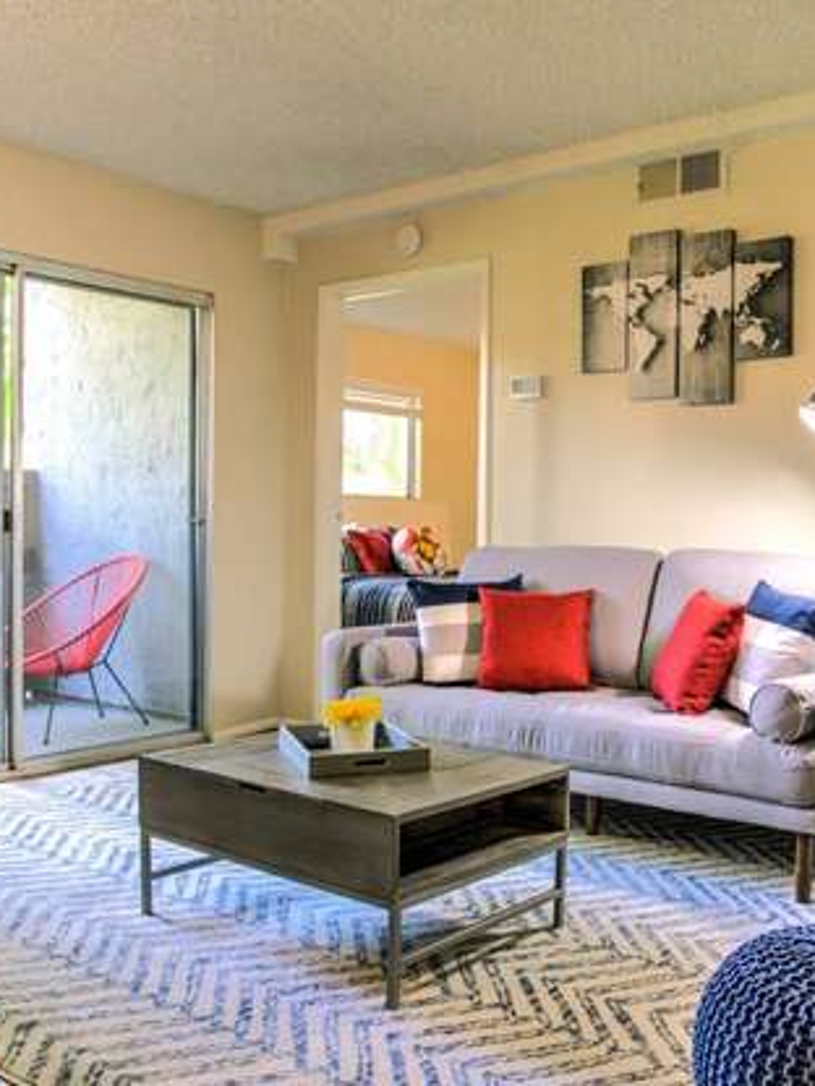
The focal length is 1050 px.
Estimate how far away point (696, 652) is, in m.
3.295
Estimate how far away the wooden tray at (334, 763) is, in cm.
252.3
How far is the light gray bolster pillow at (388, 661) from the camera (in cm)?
379.7
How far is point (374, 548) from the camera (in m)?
6.652
